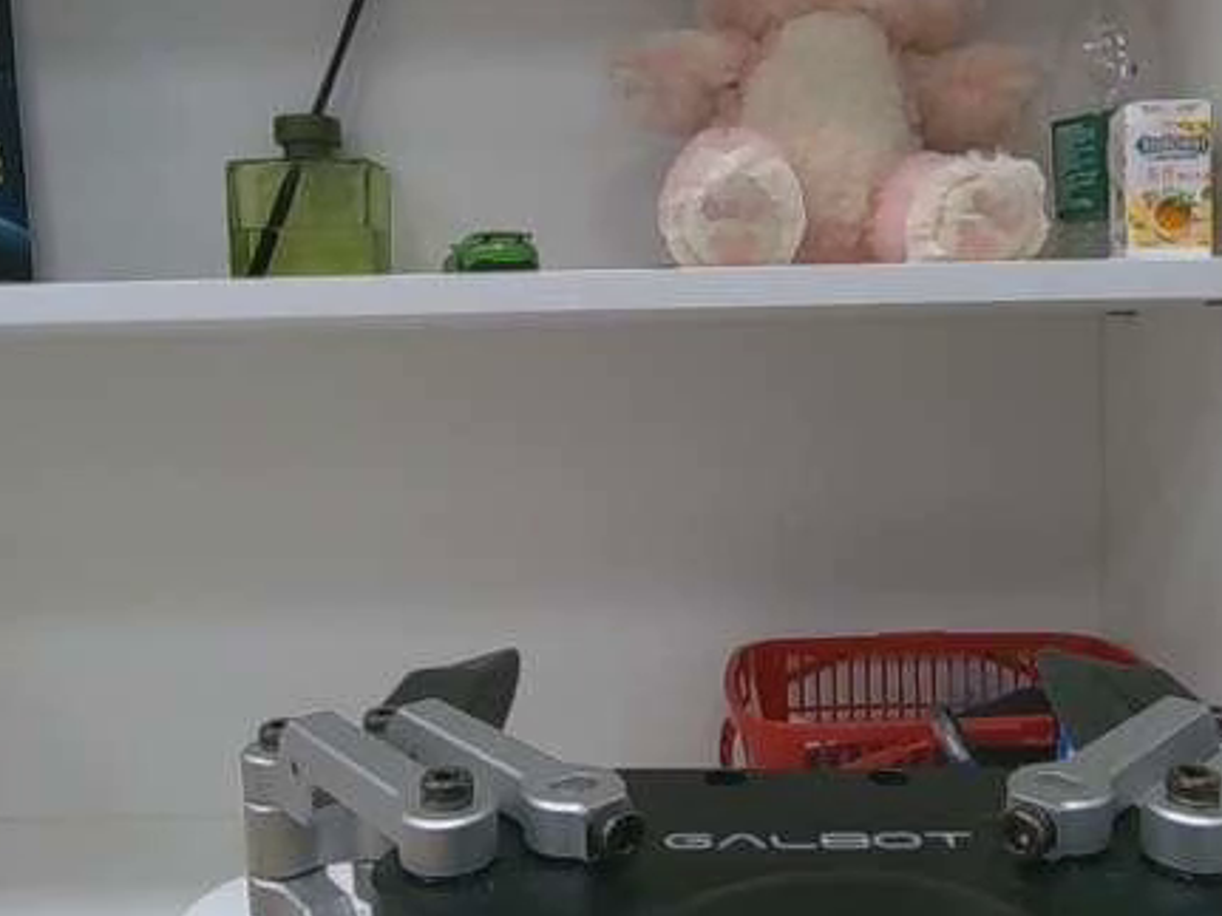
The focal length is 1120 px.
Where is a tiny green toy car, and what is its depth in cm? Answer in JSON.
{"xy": [489, 250], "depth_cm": 53.0}
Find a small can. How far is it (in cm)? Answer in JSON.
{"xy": [1158, 143], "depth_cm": 53.4}
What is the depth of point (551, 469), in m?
0.737
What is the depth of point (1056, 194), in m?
0.614
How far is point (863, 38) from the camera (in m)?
0.621
